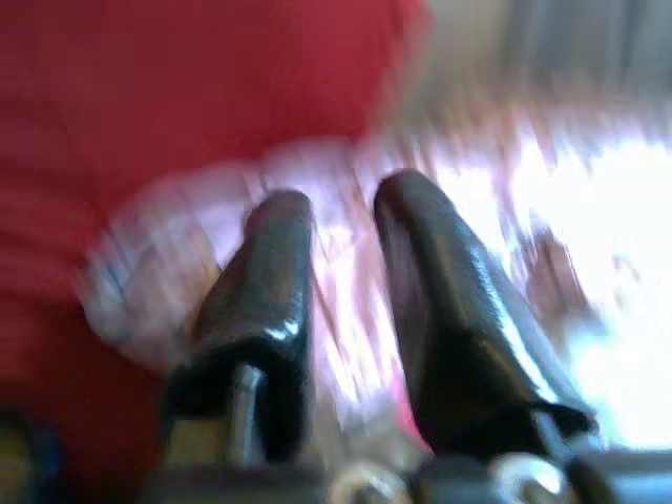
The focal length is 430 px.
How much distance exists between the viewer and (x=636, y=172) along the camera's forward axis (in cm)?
81.1

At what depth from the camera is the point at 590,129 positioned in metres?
0.952

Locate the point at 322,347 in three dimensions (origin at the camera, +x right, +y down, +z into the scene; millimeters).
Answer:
(-13, 121, 503)

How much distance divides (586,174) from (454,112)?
36.0 centimetres

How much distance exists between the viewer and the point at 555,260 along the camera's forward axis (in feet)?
1.874

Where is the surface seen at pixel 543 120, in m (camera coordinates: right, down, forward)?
(0.503, -0.301, 0.997)

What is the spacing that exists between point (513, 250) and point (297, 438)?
0.579m

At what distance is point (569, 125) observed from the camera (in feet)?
3.194

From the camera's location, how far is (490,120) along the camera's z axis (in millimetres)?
1003

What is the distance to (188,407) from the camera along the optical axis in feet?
0.223

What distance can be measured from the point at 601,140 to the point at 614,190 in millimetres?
210

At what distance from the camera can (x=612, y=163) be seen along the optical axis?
83.9cm

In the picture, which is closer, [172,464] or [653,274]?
[172,464]

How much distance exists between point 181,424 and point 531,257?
608 mm

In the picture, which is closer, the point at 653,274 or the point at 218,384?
the point at 218,384

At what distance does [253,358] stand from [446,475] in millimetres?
34

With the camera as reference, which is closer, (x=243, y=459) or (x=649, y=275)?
(x=243, y=459)

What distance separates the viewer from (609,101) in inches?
42.94

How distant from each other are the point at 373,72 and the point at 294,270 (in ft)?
2.860

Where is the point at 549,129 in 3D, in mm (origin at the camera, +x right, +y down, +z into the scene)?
(497, -267, 956)

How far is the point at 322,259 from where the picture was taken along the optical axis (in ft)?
1.968
